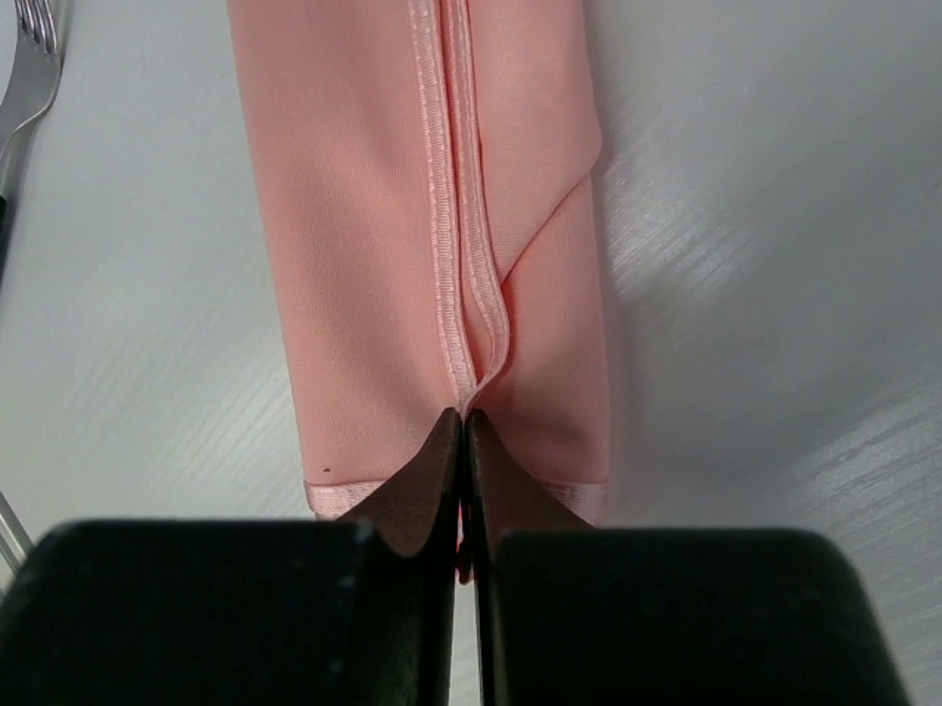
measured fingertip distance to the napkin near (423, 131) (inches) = 2.8
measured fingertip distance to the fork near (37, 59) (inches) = 7.8
